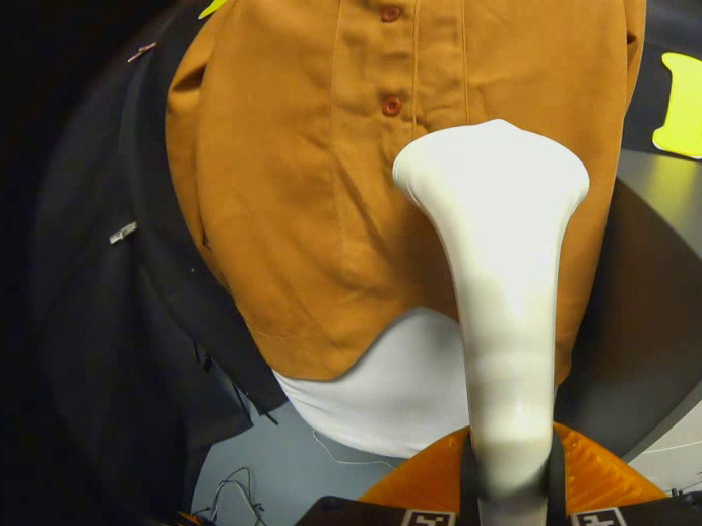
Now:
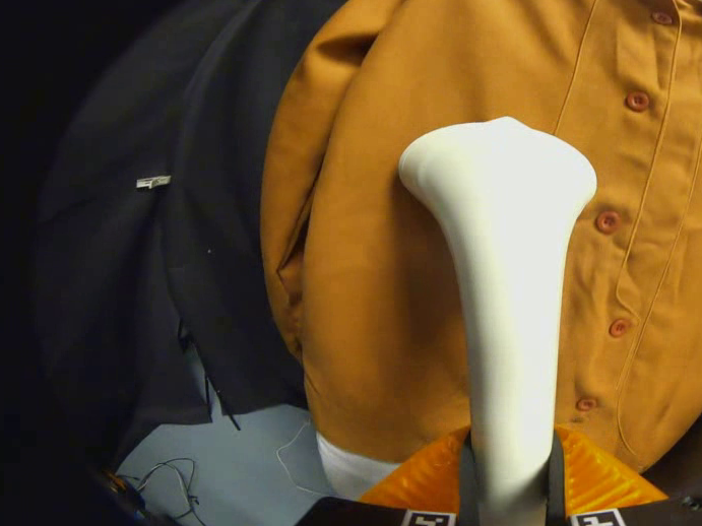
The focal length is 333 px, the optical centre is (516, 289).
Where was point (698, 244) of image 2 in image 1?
[495, 94]
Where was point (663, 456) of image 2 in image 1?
[589, 326]
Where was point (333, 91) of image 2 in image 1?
[197, 112]
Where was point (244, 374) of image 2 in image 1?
[262, 369]
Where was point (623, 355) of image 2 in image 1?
hidden
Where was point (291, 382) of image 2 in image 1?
hidden
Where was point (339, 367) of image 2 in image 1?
[260, 296]
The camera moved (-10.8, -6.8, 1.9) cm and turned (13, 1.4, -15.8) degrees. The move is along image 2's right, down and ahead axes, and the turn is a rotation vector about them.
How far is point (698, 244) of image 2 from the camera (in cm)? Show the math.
In image 1: (495, 94)
Lens distortion: too large to triangulate
Depth ≈ 19.8 cm
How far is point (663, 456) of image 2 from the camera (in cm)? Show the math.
In image 1: (589, 326)
Lens distortion: too large to triangulate
Depth ≈ 26.7 cm
